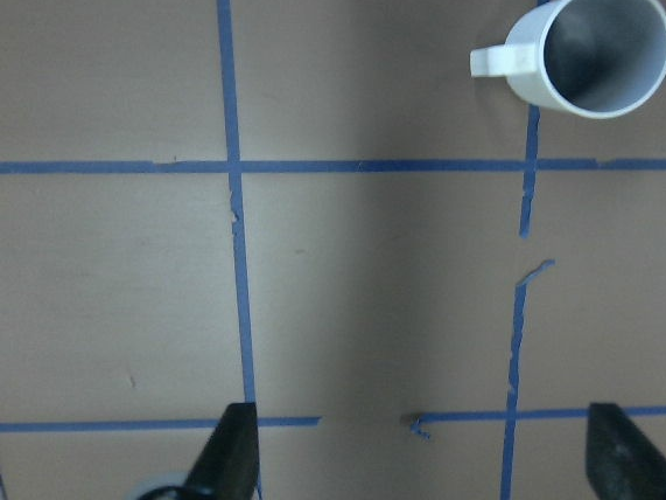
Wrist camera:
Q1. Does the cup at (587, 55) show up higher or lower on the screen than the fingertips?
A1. Higher.

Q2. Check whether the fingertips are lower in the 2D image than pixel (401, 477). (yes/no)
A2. No.

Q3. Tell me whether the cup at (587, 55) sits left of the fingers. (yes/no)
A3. No.

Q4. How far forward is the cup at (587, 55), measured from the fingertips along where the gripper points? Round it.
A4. Roughly 28 centimeters.

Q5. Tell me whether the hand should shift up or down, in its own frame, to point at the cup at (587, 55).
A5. Up.

